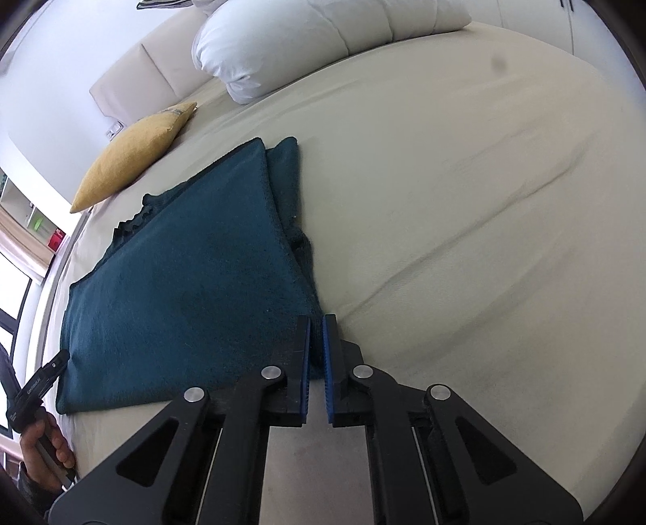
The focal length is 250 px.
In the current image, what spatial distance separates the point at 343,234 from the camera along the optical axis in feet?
0.55

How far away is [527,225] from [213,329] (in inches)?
8.70

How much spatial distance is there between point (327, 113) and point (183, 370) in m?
0.31

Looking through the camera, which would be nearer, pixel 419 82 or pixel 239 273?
pixel 239 273

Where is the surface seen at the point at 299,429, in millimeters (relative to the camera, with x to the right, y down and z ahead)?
(-10, 90, 110)

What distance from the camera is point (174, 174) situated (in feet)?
1.21

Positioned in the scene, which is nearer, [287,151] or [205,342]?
[205,342]

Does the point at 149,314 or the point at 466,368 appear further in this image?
the point at 149,314

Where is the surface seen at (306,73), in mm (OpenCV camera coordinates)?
(-24, -381, 402)

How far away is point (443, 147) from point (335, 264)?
138 millimetres

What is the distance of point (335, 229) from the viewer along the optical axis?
0.561 ft

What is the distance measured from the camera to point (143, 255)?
0.24 meters

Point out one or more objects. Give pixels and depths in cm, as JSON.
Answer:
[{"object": "garment", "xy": [181, 291], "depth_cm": 18.3}]

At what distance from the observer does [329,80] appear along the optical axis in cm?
33.1

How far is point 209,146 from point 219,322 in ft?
1.10

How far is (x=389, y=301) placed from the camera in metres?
0.13

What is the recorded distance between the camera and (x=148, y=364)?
16.2 centimetres

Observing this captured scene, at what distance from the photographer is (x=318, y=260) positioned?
163mm
